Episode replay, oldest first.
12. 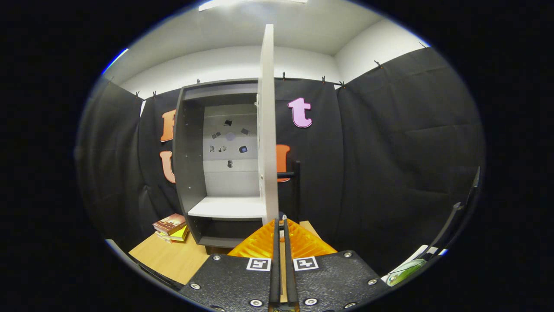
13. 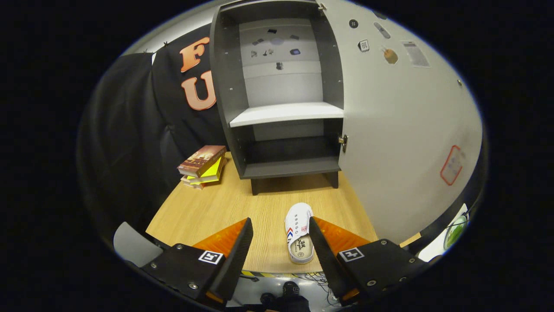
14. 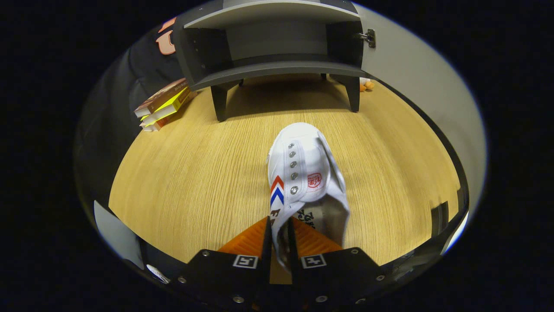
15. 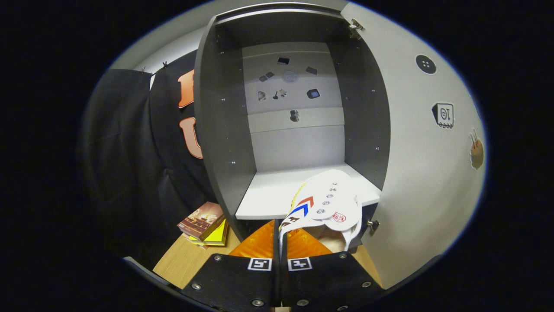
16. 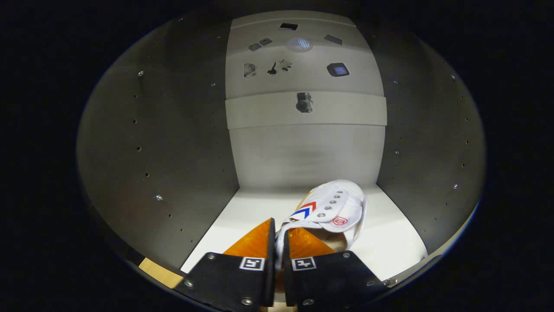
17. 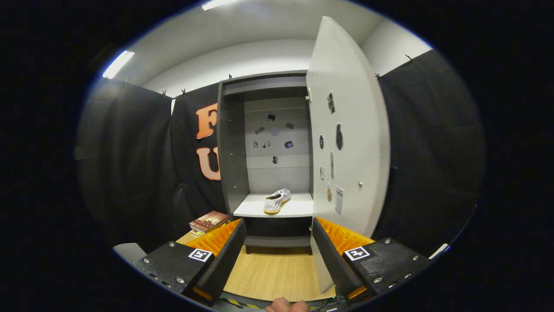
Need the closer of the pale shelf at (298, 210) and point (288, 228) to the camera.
the pale shelf at (298, 210)
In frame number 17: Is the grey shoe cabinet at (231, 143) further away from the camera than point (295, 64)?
no
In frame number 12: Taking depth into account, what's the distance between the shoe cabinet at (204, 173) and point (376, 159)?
106.7 cm
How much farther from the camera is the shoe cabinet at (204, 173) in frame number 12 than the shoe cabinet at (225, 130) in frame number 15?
44.4 cm
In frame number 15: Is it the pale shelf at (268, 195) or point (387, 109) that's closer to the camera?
point (387, 109)
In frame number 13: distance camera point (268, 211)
45.0 cm
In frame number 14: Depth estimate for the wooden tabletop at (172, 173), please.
22.3 cm
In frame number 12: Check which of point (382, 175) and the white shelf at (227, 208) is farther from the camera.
point (382, 175)
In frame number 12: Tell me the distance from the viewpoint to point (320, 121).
102.4 cm
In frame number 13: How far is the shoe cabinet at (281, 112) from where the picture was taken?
39.8 cm
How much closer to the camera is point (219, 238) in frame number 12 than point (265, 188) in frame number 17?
22.2 cm
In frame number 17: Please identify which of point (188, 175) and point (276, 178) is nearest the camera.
point (276, 178)
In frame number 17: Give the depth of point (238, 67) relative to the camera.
105.3 cm
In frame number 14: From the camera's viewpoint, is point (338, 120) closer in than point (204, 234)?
no
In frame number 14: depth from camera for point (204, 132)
28.1 cm
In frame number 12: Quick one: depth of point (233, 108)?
74.9 cm
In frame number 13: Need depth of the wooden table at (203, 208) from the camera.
47.8 cm
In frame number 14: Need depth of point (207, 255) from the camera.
6.2 cm
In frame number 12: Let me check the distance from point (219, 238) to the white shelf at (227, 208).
20.8 cm
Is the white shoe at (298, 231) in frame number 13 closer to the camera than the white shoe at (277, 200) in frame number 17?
yes
